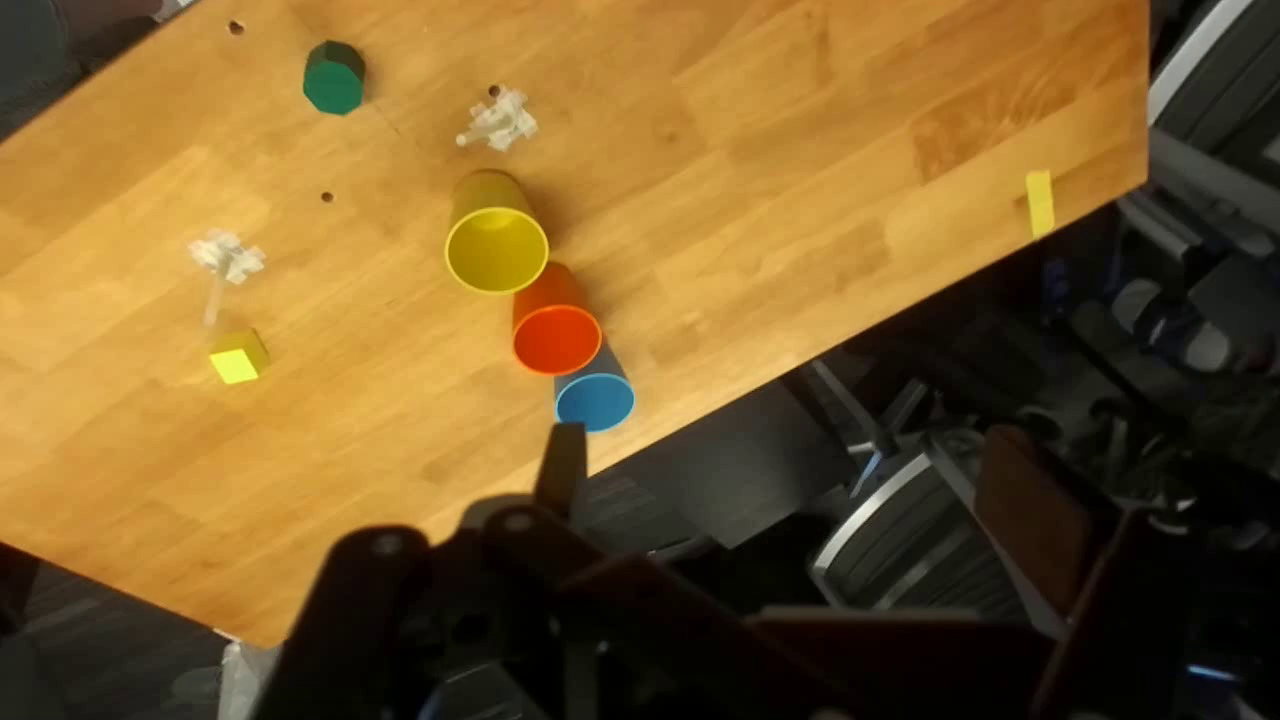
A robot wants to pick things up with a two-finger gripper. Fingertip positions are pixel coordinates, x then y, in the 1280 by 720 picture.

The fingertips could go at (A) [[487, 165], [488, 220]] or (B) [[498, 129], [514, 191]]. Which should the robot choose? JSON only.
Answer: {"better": "A", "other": "finger_hits_object"}

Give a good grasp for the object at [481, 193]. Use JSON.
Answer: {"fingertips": [[429, 203], [547, 194]]}

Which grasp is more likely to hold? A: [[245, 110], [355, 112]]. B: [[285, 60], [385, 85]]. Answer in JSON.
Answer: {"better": "B", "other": "slips"}

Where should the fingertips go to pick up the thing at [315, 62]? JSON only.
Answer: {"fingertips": [[291, 57], [379, 87]]}

